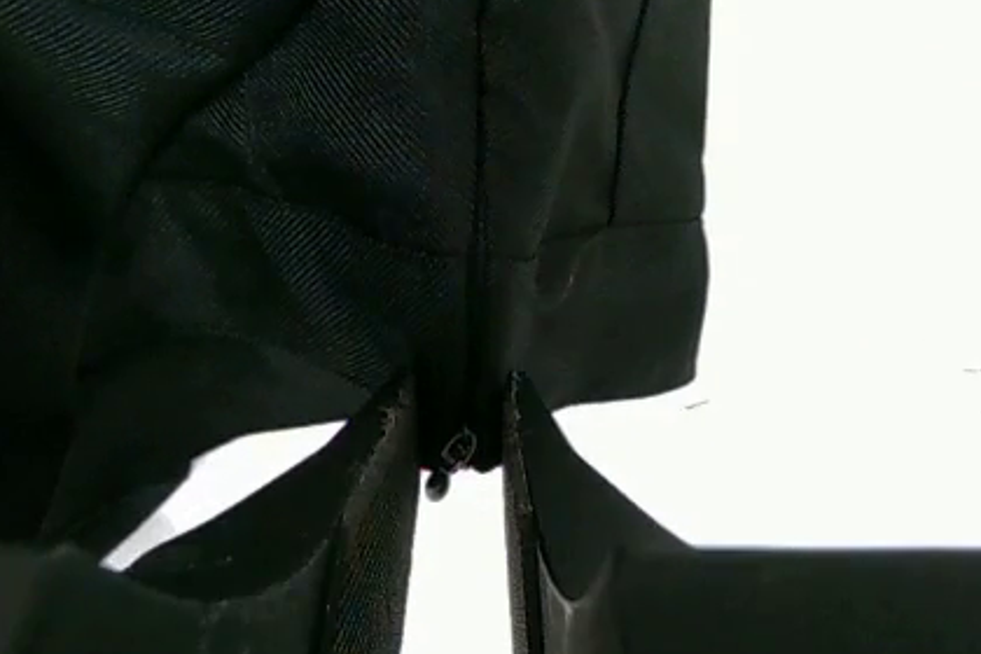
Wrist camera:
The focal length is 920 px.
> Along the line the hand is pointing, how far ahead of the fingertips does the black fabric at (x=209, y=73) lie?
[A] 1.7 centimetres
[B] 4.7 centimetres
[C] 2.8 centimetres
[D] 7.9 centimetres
[B] 4.7 centimetres
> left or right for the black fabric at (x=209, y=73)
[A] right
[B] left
[B] left
